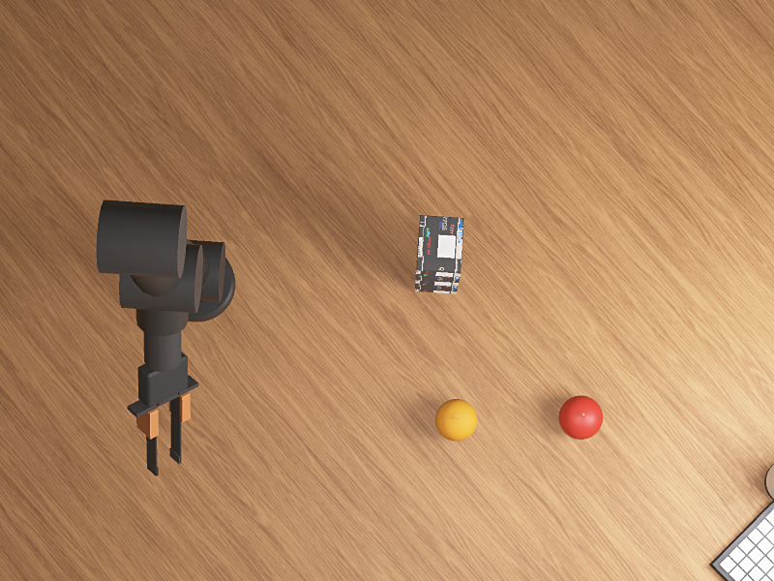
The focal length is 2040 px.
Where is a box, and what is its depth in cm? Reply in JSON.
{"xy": [439, 254], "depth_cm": 281.8}
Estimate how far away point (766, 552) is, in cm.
292.3
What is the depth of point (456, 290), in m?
2.96
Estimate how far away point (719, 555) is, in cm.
292.7
